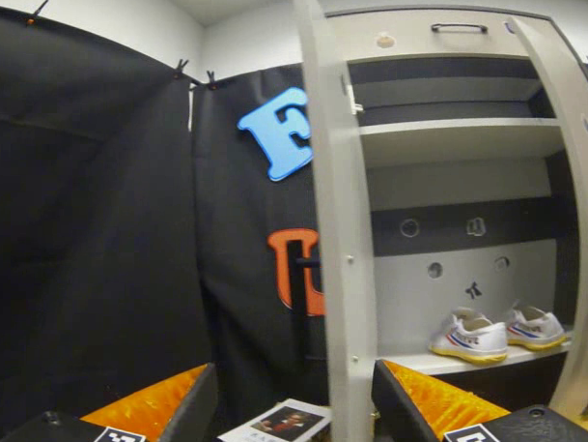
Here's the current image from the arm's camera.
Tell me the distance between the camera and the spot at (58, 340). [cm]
53.3 centimetres
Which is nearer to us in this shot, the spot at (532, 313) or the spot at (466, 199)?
the spot at (532, 313)
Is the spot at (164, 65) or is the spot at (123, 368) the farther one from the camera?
the spot at (164, 65)
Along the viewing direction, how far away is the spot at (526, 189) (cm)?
61.5 centimetres
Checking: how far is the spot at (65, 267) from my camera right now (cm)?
60.1 centimetres
